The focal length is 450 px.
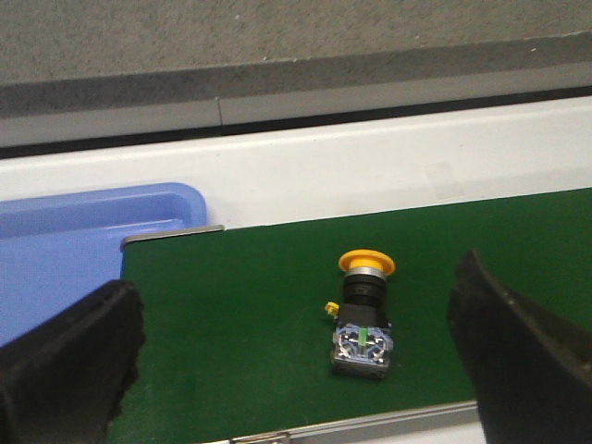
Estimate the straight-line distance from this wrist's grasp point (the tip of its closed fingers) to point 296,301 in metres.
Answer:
0.203

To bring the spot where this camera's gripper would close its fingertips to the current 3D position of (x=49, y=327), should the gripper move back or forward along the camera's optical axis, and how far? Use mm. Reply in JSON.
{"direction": "back", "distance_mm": 30}

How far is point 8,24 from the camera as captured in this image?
48.5 centimetres

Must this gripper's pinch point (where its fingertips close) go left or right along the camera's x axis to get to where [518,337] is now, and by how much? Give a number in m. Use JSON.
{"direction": "right", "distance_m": 0.041}

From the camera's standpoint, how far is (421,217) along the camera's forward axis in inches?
14.22

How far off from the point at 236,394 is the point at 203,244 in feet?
0.370

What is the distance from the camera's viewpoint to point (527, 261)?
1.103 feet

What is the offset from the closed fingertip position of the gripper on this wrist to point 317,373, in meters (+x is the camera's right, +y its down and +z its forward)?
(0.014, 0.073, 0.170)

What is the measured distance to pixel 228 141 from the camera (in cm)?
51.6

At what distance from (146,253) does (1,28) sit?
12.98 inches

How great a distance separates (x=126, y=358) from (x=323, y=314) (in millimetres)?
219

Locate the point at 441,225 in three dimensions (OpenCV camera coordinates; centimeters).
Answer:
(11.3, 1.7, 35.7)

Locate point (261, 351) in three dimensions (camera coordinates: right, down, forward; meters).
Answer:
(-0.023, 0.095, 0.294)

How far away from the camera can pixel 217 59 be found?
451mm

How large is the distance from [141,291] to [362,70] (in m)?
0.306

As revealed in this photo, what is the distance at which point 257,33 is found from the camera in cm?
47.9

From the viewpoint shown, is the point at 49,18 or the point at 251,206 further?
the point at 49,18

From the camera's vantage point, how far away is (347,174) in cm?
48.7

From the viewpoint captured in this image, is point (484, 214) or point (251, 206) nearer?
point (484, 214)

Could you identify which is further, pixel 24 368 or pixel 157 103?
pixel 157 103

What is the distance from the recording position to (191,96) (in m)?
0.467

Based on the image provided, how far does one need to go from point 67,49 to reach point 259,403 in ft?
1.271

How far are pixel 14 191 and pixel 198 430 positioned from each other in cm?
33.4

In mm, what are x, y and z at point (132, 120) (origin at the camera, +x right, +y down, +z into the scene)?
(-173, -88, 484)

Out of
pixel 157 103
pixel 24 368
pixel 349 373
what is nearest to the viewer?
pixel 24 368

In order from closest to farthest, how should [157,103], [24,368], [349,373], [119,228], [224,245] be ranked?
[24,368] → [349,373] → [224,245] → [119,228] → [157,103]

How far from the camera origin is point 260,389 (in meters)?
0.279
